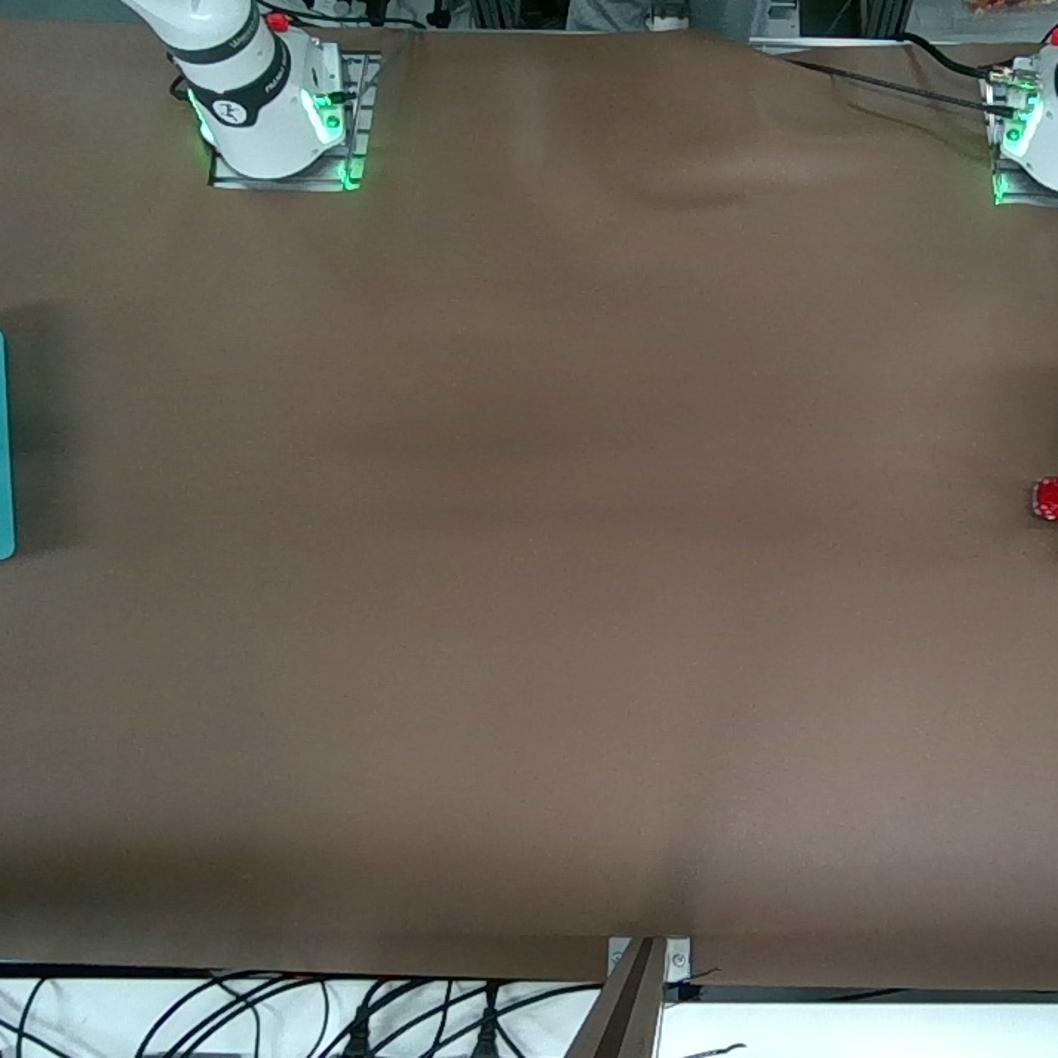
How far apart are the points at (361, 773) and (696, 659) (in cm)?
37.4
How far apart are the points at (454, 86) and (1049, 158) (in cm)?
78.2
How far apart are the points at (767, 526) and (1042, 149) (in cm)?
60.2
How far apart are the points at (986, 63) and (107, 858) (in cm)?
141.3
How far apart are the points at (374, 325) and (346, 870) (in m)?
0.630
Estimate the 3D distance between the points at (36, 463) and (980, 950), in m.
1.172
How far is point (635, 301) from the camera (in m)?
1.196
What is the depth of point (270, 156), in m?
1.226
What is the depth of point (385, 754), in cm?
102.7
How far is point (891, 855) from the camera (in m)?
0.994
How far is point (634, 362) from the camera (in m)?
1.169
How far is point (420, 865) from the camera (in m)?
0.986
